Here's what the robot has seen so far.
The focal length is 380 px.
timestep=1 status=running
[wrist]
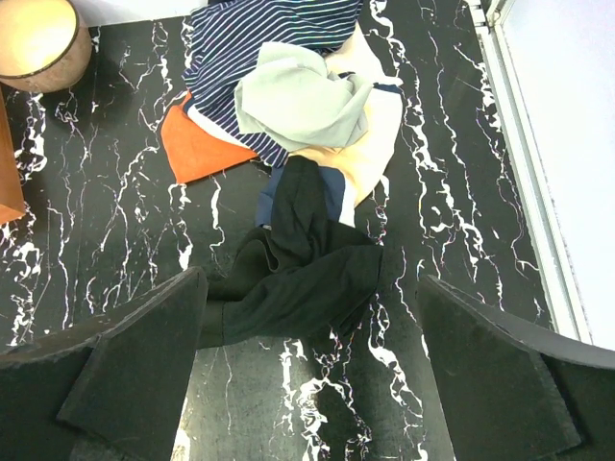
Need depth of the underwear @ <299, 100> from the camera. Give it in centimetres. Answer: Maybe 37.1 cm.
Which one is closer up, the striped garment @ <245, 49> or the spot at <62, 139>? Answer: The striped garment @ <245, 49> is nearer.
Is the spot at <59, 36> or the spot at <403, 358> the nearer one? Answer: The spot at <403, 358> is nearer the lens.
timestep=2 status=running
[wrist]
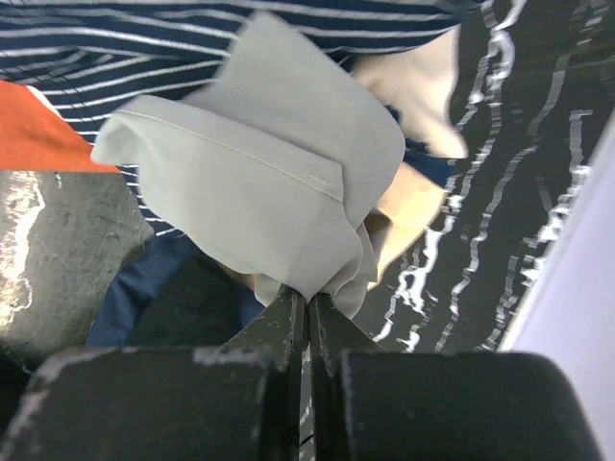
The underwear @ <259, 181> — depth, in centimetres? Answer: Approximately 11.7 cm.
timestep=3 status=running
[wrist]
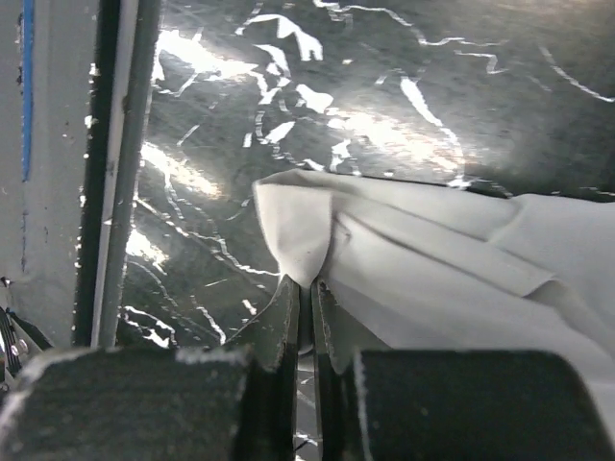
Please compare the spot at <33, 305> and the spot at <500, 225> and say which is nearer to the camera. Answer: The nearer one is the spot at <500, 225>.
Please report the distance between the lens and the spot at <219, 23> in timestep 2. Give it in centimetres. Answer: Approximately 13.5 cm.
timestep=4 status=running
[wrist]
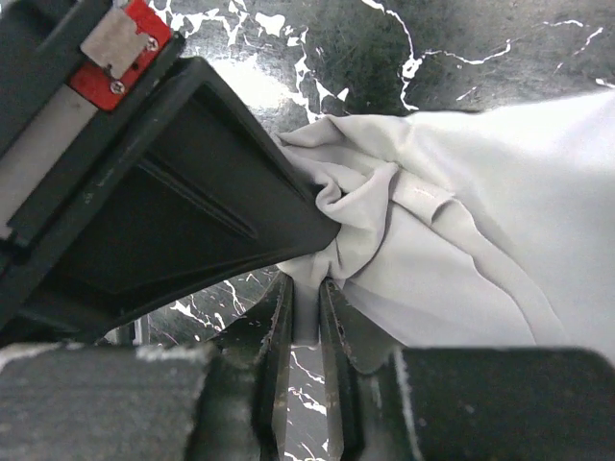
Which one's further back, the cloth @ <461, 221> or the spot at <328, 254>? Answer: I think the spot at <328, 254>.
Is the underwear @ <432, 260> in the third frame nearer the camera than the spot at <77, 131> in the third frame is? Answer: Yes.
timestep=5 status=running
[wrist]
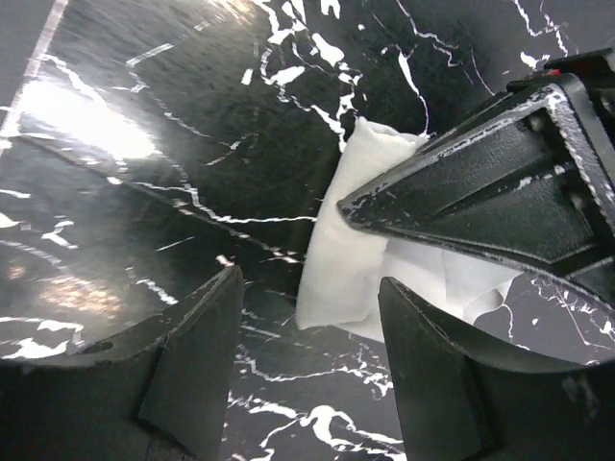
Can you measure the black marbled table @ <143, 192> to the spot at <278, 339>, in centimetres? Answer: Best guess: 9.2 cm.
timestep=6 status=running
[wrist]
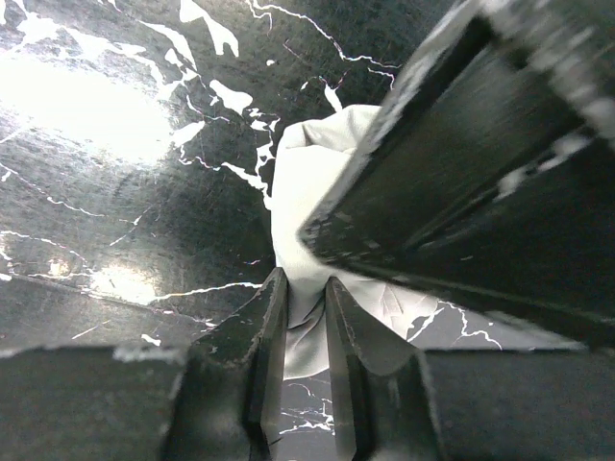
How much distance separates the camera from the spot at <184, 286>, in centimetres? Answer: The camera is 14.7 cm from the spot at <184, 286>.
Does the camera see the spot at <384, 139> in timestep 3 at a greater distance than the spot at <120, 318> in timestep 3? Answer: No.
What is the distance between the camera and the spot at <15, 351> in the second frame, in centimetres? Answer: That's 23.4 cm.
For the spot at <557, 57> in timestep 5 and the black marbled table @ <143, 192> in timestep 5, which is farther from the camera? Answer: The spot at <557, 57> in timestep 5, by depth.
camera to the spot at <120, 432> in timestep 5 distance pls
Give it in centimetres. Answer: Estimated at 6.0 cm.
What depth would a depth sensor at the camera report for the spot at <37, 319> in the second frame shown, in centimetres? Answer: Depth: 23.0 cm.
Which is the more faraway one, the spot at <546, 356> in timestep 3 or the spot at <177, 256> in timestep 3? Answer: My answer is the spot at <177, 256> in timestep 3.
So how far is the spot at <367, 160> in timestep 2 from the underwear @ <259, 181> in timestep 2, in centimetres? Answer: The distance is about 3.9 cm.
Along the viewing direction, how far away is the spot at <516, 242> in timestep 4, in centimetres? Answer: Depth: 11.7 cm.
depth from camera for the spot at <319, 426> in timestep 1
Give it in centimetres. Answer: Depth: 37.0 cm.
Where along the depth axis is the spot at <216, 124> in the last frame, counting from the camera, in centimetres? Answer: Maybe 13.0 cm.
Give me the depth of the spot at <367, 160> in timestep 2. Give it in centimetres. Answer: I'd estimate 13.0 cm.
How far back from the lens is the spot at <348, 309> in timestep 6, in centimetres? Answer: 10.2 cm or so.
